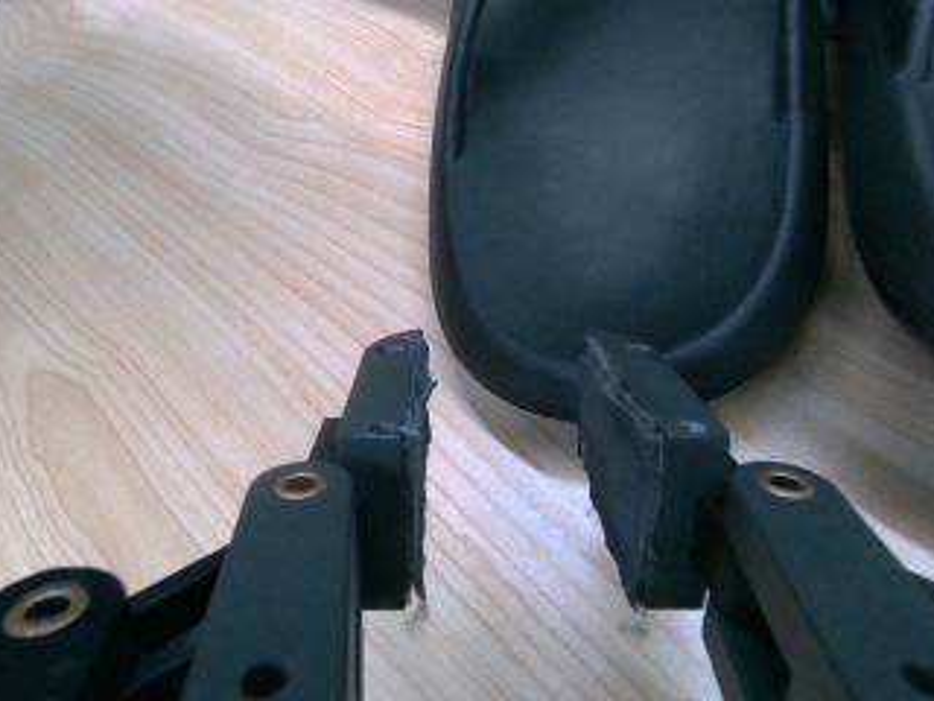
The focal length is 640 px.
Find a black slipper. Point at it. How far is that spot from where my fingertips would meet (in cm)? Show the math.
Where the fingertips would meet: at (504, 387), depth ≈ 11.2 cm
Black slipper: at (628, 185), depth ≈ 14.6 cm
Ahead = object depth - fingertip depth = 14.6 - 11.2 = 3.4 cm
Right of the fingertips ≈ 3.1 cm
Down from the fingertips ≈ -4.4 cm
Total distance = sqrt(ahead^2 + right^2 + down^2) = sqrt(3.4^2 + 3.1^2 + (-4.4)^2) = 6.4 cm
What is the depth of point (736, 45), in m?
0.15
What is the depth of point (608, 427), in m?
0.09
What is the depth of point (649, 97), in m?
0.15
